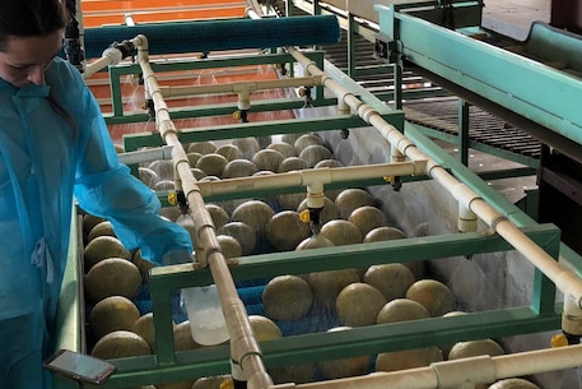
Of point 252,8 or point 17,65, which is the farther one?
point 252,8

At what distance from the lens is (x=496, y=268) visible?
3.25 m

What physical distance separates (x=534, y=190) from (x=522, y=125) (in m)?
0.98

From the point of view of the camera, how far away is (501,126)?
5.86 m

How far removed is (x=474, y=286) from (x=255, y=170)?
1.70m

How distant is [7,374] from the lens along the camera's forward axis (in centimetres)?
232

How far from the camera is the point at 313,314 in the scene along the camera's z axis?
3619 mm

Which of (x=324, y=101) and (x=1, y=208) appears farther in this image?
(x=324, y=101)

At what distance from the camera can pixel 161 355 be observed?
2.17m

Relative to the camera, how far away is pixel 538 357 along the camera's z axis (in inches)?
65.3

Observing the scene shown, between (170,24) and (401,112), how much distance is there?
62.4 inches

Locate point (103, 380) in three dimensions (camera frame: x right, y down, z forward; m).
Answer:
(-0.45, 0.45, 2.05)

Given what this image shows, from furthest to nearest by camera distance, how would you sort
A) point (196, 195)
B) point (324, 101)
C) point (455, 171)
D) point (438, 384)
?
point (324, 101) > point (455, 171) > point (196, 195) > point (438, 384)

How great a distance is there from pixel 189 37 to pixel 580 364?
3163 mm

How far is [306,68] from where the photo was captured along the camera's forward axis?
4.26 meters

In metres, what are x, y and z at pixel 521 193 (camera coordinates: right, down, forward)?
(1.77, -0.01, 6.59)

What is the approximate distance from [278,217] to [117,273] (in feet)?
3.08

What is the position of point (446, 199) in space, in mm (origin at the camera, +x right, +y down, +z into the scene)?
(665, 20, 3667)

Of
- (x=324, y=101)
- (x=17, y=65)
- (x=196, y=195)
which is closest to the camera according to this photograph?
(x=17, y=65)

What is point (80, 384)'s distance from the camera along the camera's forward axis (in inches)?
84.9

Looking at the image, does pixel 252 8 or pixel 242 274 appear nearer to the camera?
pixel 242 274

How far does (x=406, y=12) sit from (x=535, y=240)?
223 cm

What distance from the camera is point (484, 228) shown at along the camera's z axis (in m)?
2.52
